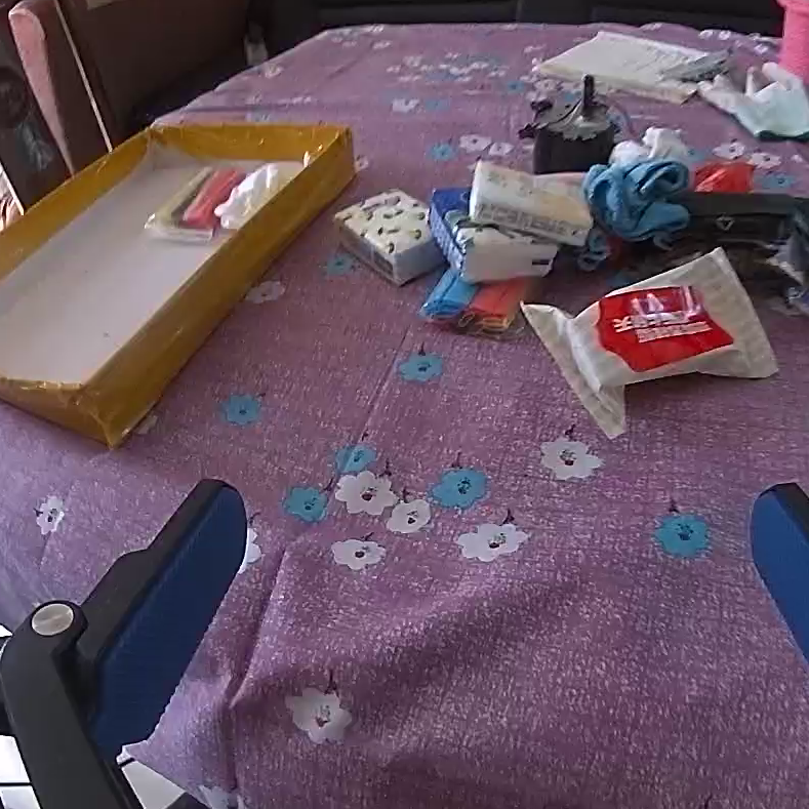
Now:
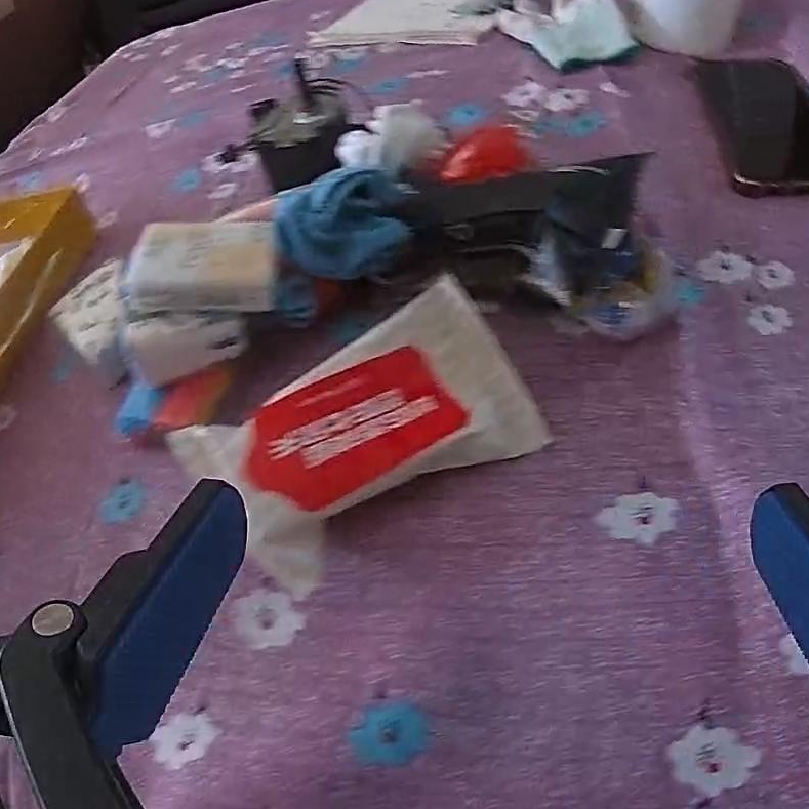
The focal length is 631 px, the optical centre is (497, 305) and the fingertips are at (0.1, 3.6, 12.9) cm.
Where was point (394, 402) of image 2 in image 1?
[685, 319]
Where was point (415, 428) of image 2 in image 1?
[700, 338]
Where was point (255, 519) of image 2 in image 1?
[597, 372]
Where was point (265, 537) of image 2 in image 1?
[602, 386]
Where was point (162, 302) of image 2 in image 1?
[500, 218]
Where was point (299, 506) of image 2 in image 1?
[631, 367]
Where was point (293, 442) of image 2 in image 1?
[628, 323]
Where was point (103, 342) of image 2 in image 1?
[403, 246]
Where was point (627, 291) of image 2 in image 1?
out of view
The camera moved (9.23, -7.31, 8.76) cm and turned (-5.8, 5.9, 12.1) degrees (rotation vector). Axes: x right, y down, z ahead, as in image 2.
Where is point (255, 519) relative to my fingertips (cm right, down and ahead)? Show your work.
In image 1: (597, 372)
Lens distortion: too large to triangulate
Depth by eye ~ 17.8 cm
Right of the camera ~ -7.5 cm
Down from the camera ~ 6.6 cm
From the fingertips = (right, down, depth) - fingertips = (-7.5, 6.6, 17.8) - (0.1, 3.6, 12.9) = (-7.6, 3.0, 4.9) cm
If I closed now, would that point be between the fingertips? no
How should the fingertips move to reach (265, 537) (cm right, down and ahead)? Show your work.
In image 1: (602, 386)
Lens distortion: too large to triangulate
Depth by eye ~ 17.8 cm
Right of the camera ~ -7.3 cm
Down from the camera ~ 7.2 cm
From the fingertips = (right, down, depth) - fingertips = (-7.3, 7.2, 17.8) - (0.1, 3.6, 12.9) = (-7.4, 3.6, 4.9) cm
If I closed now, would that point be between the fingertips? no
